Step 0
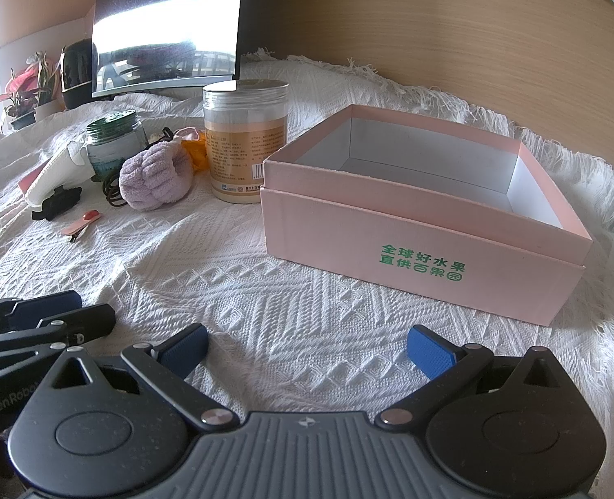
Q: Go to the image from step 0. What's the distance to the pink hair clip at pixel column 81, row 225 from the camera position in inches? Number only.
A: 9.2
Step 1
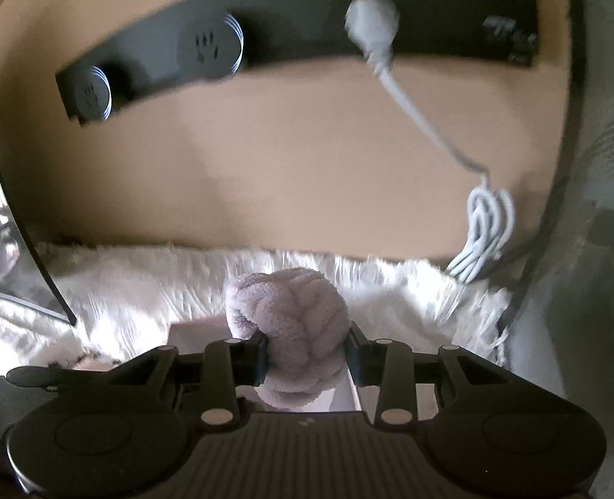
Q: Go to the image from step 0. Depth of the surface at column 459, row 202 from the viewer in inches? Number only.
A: 5.4
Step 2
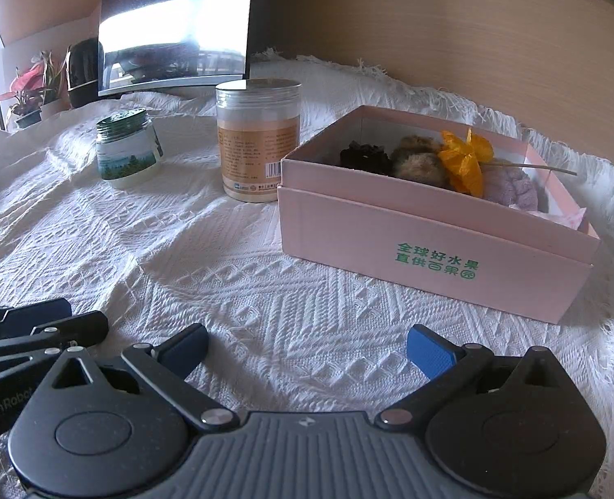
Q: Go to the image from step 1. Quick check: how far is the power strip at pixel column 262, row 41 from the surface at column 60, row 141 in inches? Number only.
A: 13.1
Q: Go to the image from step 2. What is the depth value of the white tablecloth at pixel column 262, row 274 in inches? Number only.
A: 7.8
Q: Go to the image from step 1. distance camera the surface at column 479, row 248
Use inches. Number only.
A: 9.8
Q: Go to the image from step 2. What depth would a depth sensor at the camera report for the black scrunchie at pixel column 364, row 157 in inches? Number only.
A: 8.5
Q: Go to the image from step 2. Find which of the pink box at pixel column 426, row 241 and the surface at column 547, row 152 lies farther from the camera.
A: surface at column 547, row 152
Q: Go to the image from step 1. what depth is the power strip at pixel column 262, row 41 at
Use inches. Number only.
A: 7.9
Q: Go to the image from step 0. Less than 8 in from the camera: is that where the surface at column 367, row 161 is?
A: No
